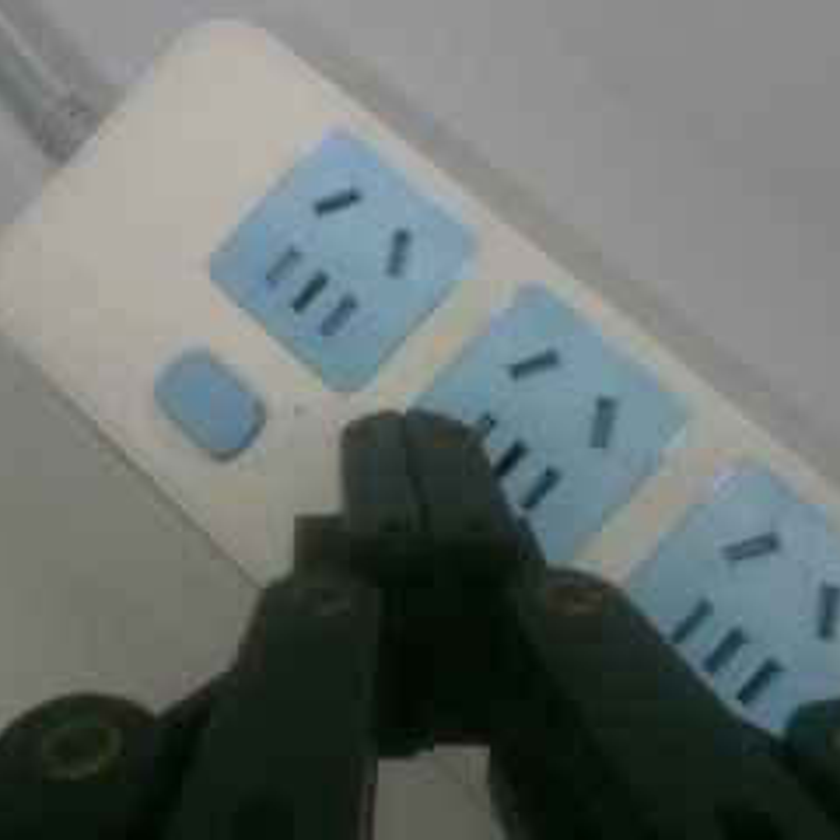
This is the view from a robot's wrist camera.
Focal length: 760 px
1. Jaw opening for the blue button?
12 millimeters
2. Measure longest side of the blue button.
18 millimeters
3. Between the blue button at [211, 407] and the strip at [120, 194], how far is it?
42 millimeters
